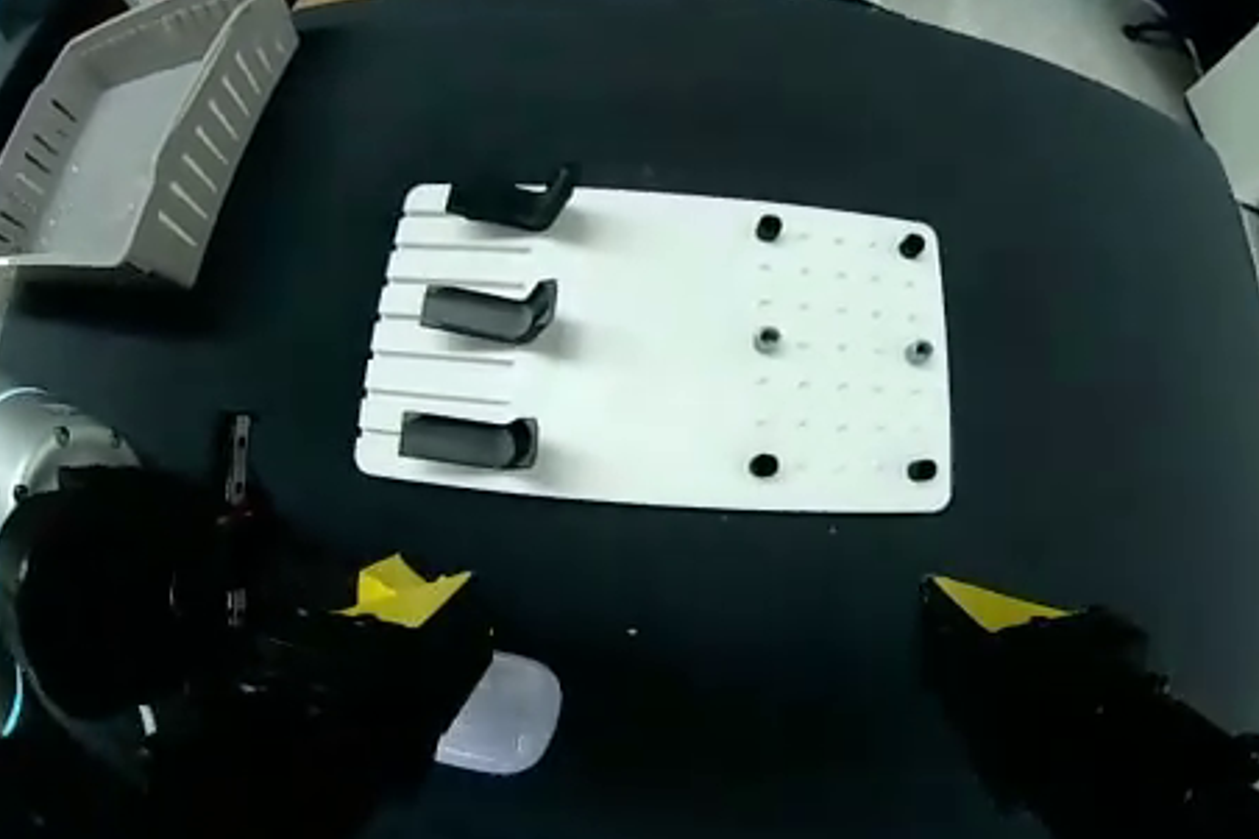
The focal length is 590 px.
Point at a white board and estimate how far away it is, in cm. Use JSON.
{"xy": [647, 386], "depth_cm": 27.6}
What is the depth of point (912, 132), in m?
0.340
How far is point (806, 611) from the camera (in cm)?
26.4
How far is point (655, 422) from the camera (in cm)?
27.2
